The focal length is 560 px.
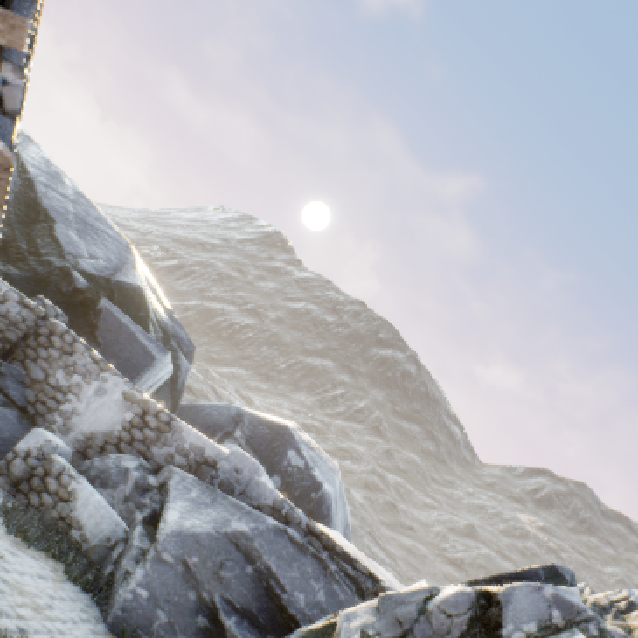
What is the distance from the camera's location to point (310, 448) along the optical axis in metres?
22.2

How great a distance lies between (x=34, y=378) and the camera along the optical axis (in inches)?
522

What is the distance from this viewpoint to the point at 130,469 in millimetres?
11279

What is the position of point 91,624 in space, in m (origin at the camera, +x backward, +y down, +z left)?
(-8.22, 4.41, 3.20)

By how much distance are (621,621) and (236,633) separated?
5.59 metres

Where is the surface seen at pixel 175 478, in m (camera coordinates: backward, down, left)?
(-10.89, 3.07, 2.66)

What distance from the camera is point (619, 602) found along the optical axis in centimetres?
700

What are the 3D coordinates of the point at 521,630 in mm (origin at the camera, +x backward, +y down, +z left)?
(-6139, 3642, -2381)

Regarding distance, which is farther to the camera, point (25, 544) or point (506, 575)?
point (25, 544)

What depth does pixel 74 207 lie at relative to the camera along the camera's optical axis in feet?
63.9

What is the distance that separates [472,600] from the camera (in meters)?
6.44

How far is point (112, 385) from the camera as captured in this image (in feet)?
42.3

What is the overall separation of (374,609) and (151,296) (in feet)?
51.8

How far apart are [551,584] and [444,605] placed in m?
1.46

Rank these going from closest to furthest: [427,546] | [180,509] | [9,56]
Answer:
[9,56] → [180,509] → [427,546]

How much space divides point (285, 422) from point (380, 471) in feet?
149

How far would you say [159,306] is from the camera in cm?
2115

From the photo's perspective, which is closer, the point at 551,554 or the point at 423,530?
the point at 423,530

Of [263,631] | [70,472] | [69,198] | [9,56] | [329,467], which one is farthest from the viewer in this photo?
[329,467]

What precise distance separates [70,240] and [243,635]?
13.3m

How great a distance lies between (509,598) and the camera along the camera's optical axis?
643 cm

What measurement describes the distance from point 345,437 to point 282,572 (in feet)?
212

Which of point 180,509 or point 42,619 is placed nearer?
point 42,619
